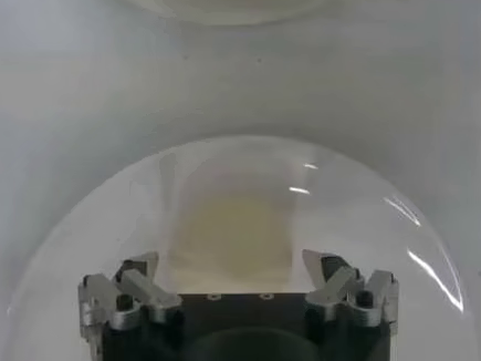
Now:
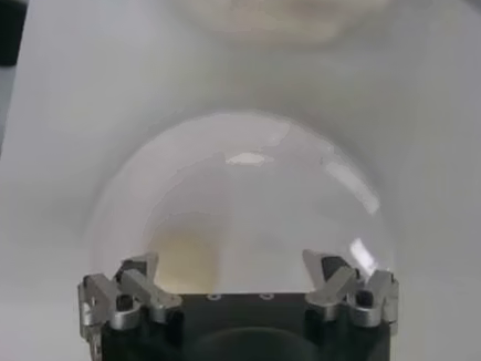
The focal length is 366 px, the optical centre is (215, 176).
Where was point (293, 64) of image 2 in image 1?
[290, 35]
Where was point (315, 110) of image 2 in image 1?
[334, 102]
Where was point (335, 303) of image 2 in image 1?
on the gripper
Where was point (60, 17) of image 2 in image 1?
out of view
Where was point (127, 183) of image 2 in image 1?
[54, 269]
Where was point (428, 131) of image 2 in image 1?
out of view
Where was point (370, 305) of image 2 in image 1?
on the gripper
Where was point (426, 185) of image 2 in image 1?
out of view
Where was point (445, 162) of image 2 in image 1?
out of view
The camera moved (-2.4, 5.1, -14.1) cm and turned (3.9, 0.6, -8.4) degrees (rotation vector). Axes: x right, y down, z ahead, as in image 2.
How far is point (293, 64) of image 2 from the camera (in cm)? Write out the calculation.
Match in image 1: (290, 35)
Lens distortion: small
With the camera's turn undone = (290, 35) rotated by (-3.9, -0.6, 8.4) degrees = (302, 75)
Shift in y = 75 - 64 = 11 px
Pixels from centre = 75 - 176 = -101 px
Depth = (focal length * move down - pixels from centre * move ahead) / shift = (366 * 5.1 - (-101) * (-14.1)) / 11 = (1866.6 - 1424.1) / 11 = 442.5 / 11 = 40.2 cm
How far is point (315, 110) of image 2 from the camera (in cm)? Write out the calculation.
Match in image 1: (334, 102)
Lens distortion: small
With the camera's turn undone = (334, 102) rotated by (-3.9, -0.6, 8.4) degrees = (336, 145)
Shift in y = 145 - 110 = 35 px
Pixels from centre = 145 - 176 = -31 px
Depth = (focal length * move down - pixels from centre * move ahead) / shift = (366 * 5.1 - (-31) * (-14.1)) / 35 = (1866.6 - 437.1) / 35 = 1429.5 / 35 = 40.8 cm
